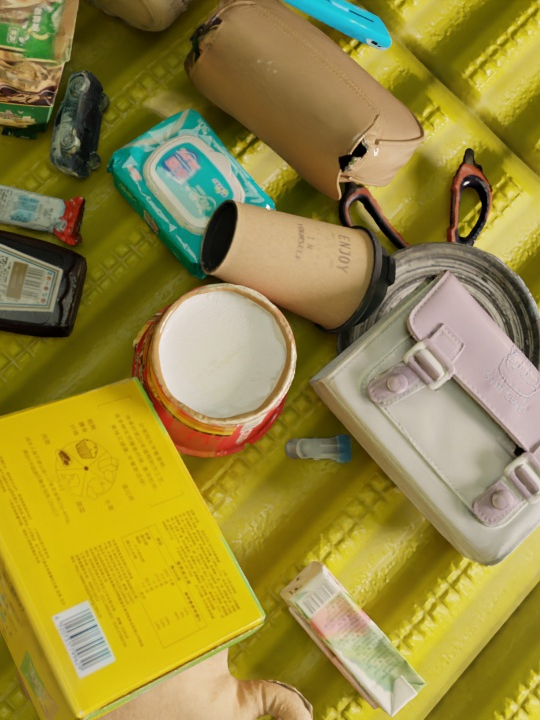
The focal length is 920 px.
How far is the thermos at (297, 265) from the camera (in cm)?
74.0
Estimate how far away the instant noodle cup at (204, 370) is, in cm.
72.5
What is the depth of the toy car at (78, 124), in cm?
78.0
